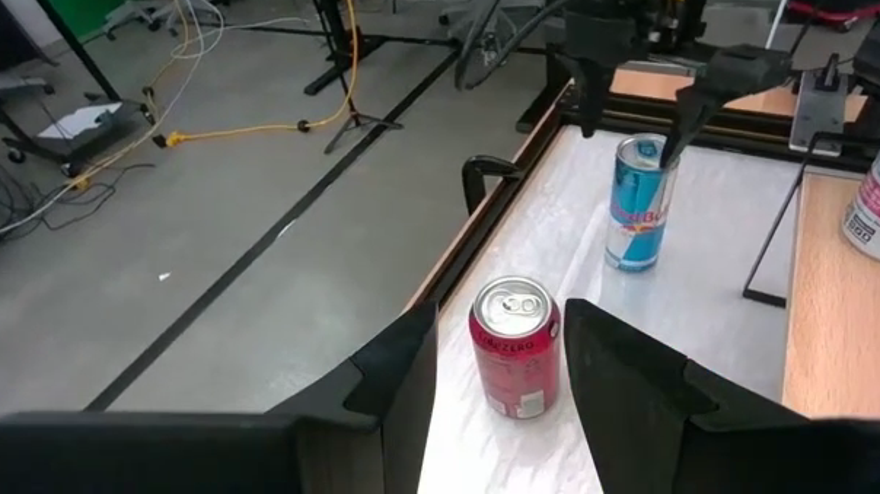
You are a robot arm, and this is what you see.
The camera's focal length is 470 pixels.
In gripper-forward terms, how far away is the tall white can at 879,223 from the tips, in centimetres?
~15.6 centimetres
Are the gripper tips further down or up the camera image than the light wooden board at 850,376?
Up
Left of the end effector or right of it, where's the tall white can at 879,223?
Right
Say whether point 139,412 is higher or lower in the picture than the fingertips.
Lower
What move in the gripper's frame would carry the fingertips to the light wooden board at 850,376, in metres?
Right: 0.188 metres, down: 0.091 metres and forward: 0.100 metres
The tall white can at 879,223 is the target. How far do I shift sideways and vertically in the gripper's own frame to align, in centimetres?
Right: 23.0 centimetres and down: 2.8 centimetres
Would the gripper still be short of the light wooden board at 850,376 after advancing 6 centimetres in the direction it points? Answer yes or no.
Yes
